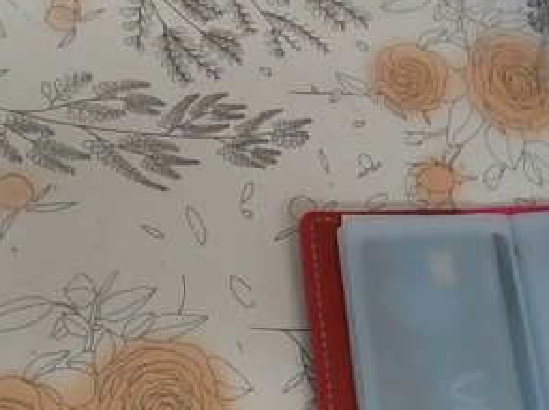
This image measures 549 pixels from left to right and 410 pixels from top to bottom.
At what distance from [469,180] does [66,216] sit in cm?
13.6

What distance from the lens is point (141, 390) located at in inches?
8.26

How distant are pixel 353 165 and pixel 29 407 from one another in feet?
0.41

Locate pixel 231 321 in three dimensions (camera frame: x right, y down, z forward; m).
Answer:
(-0.013, 0.035, 0.222)

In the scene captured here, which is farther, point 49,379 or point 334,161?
point 334,161

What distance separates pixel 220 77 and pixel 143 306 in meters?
0.08

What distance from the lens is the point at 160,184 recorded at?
228 millimetres

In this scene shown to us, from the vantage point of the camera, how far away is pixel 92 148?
0.23 meters

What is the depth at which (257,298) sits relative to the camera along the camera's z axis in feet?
0.74

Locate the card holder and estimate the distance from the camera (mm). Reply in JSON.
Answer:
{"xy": [536, 379], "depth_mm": 236}

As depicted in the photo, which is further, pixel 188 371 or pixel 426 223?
pixel 426 223

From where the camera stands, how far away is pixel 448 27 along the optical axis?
0.899 feet

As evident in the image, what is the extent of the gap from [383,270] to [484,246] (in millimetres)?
38

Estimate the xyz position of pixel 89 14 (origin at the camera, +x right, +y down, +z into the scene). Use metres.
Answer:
(-0.061, -0.063, 0.237)

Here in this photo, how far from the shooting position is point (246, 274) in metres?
0.23

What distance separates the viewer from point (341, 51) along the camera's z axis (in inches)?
10.20

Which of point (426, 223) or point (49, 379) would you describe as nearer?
point (49, 379)

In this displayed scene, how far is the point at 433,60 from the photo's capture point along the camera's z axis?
0.879 feet
